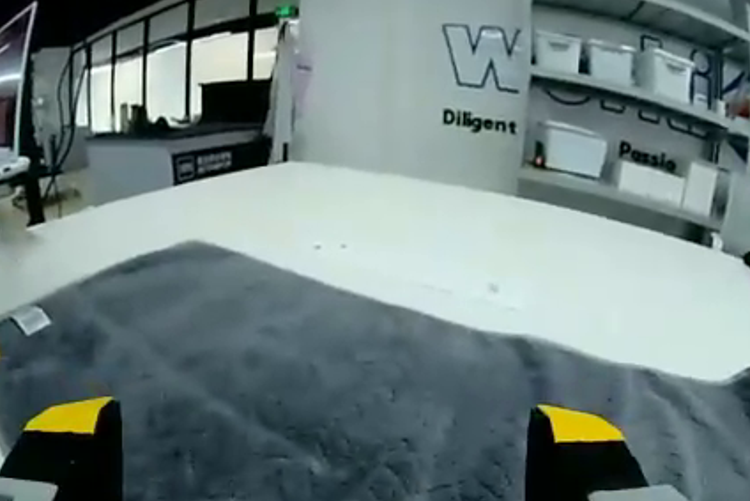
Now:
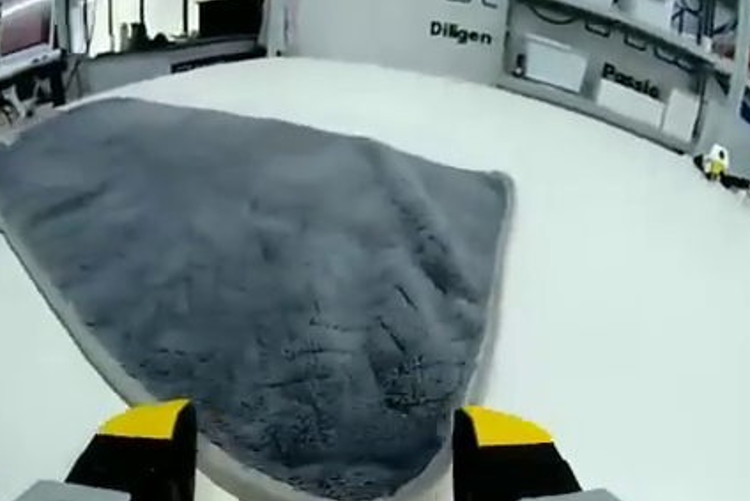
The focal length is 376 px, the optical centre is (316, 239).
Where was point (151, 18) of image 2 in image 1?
[153, 99]
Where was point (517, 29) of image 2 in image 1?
[534, 114]
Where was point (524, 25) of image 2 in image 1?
[540, 110]
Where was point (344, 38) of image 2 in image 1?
[352, 129]
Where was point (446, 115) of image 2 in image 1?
[540, 282]
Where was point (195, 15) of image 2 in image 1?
[197, 97]
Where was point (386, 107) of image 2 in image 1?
[470, 275]
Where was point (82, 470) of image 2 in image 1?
on the gripper
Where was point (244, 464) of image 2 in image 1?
out of view
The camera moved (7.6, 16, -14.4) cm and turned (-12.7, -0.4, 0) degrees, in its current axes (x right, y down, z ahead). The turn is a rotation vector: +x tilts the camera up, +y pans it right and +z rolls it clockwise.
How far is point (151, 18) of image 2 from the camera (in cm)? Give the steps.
Same point in image 1: (153, 99)
Lens distortion: too large to triangulate
Estimated depth ~ 414.8 cm
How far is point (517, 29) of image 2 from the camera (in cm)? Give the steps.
Same point in image 1: (534, 114)
Lens distortion: too large to triangulate
Estimated depth ~ 199.1 cm
